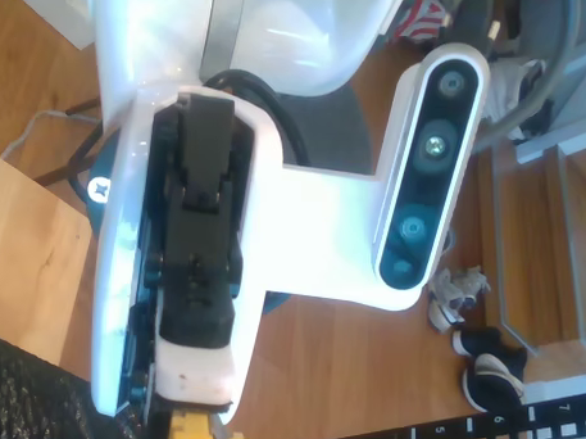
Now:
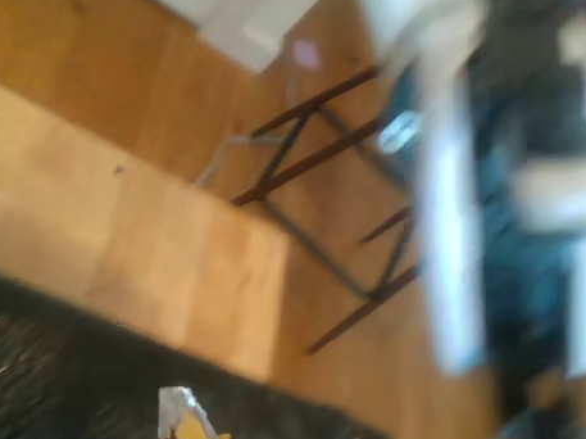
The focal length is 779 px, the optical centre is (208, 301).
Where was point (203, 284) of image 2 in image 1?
[3, 261]
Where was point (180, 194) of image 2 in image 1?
out of view
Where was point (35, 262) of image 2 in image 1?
out of view
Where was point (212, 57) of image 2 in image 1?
[33, 25]
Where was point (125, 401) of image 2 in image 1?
out of view
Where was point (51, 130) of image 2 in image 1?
out of view
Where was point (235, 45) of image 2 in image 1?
[59, 17]
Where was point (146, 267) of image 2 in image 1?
out of view
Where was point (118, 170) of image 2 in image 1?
out of view
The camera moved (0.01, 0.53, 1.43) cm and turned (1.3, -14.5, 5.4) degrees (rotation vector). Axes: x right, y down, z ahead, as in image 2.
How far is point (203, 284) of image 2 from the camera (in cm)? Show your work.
In image 1: (3, 261)
Lens distortion: small
With the camera's turn undone = (3, 261) rotated by (-1.3, 14.5, -5.4) degrees = (203, 289)
Parallax in y = 289 - 284 = 5 px, too small to triangulate
Depth ≈ 71.3 cm
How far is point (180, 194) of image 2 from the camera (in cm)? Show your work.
In image 1: out of view, so can't triangulate
Depth ≈ 74.0 cm
